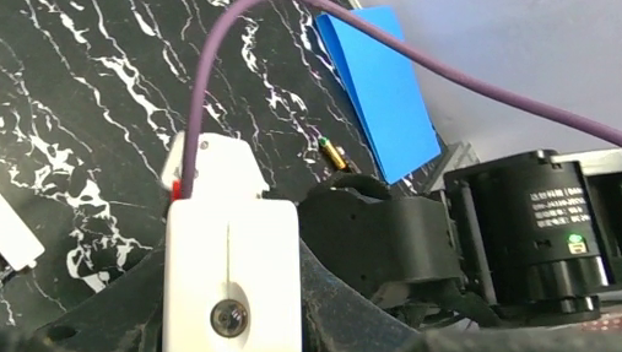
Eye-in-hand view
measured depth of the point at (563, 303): 262 millimeters
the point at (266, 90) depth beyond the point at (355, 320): 480 millimeters
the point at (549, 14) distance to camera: 705 millimeters
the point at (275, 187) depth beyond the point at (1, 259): 206 millimeters
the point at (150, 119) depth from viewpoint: 445 millimeters
